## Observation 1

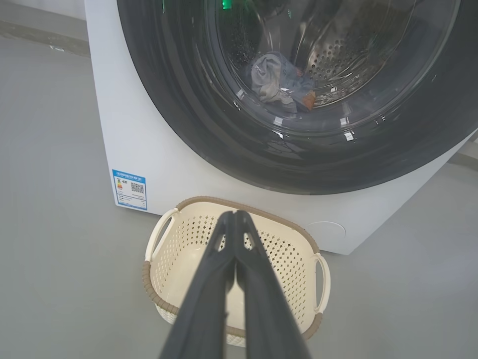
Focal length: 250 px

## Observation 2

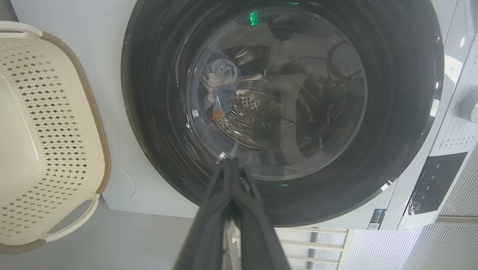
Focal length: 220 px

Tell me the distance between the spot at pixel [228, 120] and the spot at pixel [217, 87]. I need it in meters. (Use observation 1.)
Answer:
Measured in 3D, the distance from the spot at pixel [228, 120] to the spot at pixel [217, 87] is 0.049 meters.
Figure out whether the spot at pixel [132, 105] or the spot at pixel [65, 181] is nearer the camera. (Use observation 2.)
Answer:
Of the spot at pixel [65, 181] and the spot at pixel [132, 105], the lower depth value goes to the spot at pixel [132, 105].
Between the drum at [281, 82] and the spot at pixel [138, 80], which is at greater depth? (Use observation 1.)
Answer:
Of the two, the drum at [281, 82] and the spot at pixel [138, 80], the farther is the drum at [281, 82].
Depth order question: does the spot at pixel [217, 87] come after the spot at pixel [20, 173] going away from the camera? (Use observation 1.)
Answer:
no
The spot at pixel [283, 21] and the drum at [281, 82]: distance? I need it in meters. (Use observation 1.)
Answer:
The Euclidean distance from the spot at pixel [283, 21] to the drum at [281, 82] measures 0.089 meters.
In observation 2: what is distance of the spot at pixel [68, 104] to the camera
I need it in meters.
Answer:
The spot at pixel [68, 104] appears at a camera distance of 0.380 meters.
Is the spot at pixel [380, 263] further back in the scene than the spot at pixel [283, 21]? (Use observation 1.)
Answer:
yes
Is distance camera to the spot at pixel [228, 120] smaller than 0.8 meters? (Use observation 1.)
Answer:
yes
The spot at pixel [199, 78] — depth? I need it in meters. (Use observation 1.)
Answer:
The spot at pixel [199, 78] is at a depth of 0.321 meters.
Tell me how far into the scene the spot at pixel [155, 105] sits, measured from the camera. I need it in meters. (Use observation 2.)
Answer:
The spot at pixel [155, 105] lies at roughly 0.350 meters from the camera.
